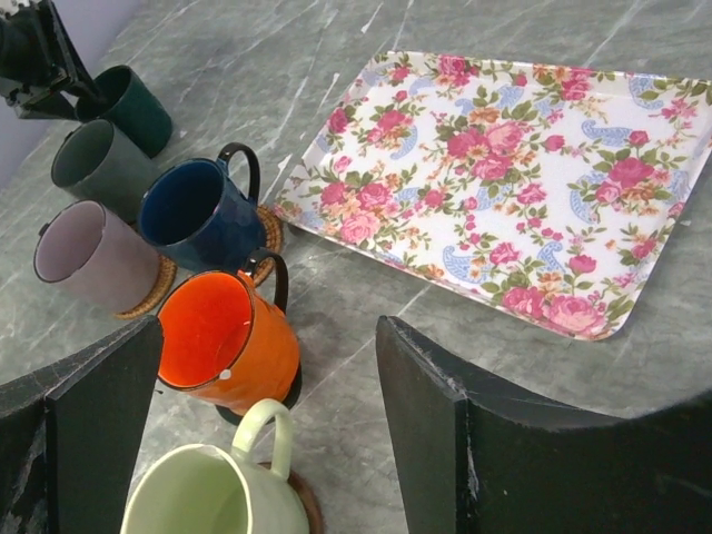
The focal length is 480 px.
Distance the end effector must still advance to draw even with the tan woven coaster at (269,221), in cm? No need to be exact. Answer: 25 centimeters
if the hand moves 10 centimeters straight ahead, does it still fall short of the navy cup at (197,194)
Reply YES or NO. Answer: YES
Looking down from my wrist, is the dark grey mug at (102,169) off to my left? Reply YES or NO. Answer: YES
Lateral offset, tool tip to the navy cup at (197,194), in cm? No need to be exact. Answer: Left 8 centimeters
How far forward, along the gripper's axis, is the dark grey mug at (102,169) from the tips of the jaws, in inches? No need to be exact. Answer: 12 inches
